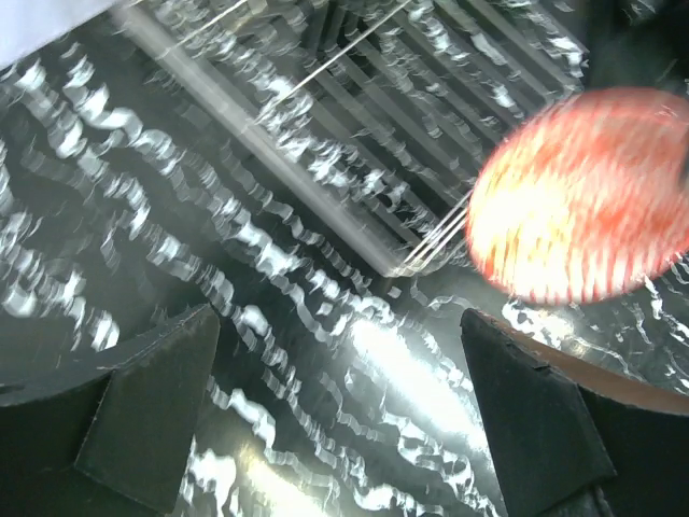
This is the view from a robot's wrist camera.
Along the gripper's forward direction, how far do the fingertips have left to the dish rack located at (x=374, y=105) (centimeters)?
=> Estimated 33.8 centimeters.
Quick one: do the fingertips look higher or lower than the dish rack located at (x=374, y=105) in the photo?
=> In the photo, the fingertips appear lower than the dish rack located at (x=374, y=105).
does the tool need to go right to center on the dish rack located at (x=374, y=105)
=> Yes
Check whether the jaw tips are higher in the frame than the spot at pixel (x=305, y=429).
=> Yes.
